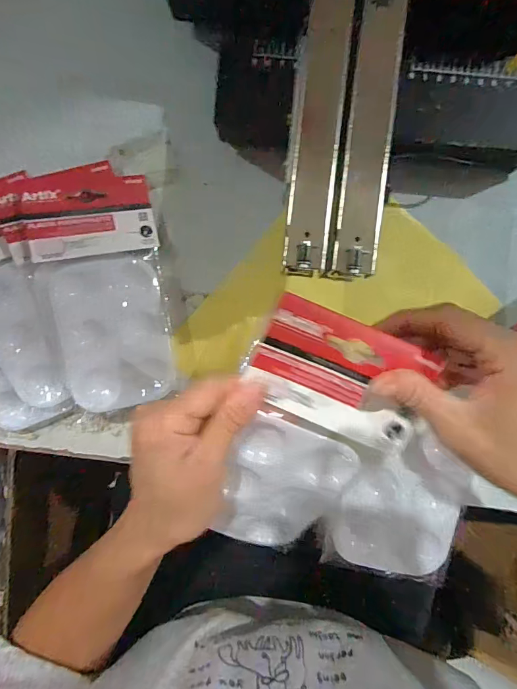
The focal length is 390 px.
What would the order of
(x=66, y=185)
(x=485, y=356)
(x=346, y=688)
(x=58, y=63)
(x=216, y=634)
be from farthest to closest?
(x=58, y=63)
(x=66, y=185)
(x=216, y=634)
(x=346, y=688)
(x=485, y=356)

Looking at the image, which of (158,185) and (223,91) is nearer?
(223,91)

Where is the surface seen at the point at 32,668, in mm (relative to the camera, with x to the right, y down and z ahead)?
(-147, 211, 255)

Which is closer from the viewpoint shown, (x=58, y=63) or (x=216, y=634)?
(x=216, y=634)

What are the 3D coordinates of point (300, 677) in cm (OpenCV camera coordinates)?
(2.7, 21.7, 25.6)

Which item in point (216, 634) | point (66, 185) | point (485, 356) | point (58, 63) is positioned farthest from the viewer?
point (58, 63)

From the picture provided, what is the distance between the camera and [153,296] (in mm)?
340

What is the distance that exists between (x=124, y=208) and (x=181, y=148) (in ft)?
0.23

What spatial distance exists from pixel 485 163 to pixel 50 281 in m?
0.37

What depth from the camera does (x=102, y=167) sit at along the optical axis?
333 mm

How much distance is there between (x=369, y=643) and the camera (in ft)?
0.94

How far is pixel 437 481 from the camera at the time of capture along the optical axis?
28.1 centimetres

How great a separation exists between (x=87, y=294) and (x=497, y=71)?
35.4 cm

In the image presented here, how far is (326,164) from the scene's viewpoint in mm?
233

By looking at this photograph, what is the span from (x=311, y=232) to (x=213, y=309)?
0.485 ft

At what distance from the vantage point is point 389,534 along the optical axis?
290mm

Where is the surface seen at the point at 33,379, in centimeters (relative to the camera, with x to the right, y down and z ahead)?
(-19.4, 3.0, 33.7)

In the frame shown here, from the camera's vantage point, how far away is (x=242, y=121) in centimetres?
30.2

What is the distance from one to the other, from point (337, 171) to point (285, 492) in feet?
0.67

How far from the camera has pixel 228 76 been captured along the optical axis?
0.936 ft

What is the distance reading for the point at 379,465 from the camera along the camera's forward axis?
0.28 m

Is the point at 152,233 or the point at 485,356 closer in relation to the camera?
the point at 485,356

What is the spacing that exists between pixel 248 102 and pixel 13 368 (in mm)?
291
